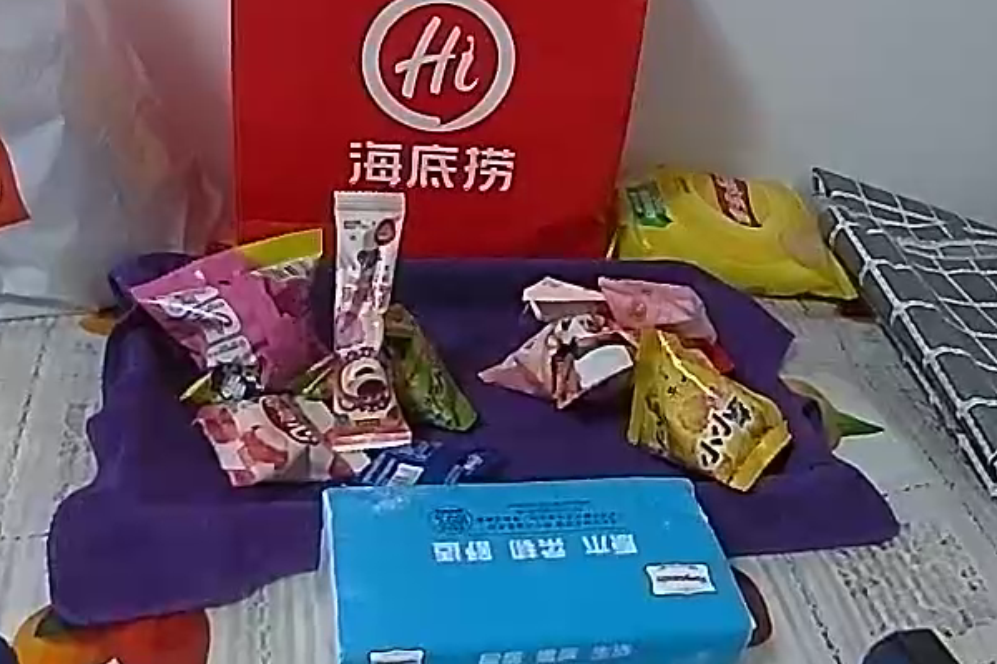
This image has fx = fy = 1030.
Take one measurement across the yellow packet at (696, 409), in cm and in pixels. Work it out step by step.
True size ≈ 8.1 cm
Endpoints: (636, 381), (783, 450)
Size in the image = √((783 − 636)² + (450 − 381)²) = 162 px
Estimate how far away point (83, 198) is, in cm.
53.2
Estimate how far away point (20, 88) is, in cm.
47.7
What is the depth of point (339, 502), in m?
0.395
